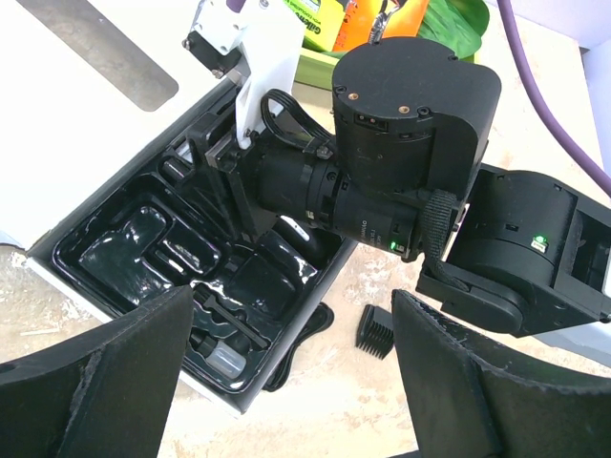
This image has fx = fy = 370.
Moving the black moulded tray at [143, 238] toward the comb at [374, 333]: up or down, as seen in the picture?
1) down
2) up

1

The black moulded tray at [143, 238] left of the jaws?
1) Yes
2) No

1

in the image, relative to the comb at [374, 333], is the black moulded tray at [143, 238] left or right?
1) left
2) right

1

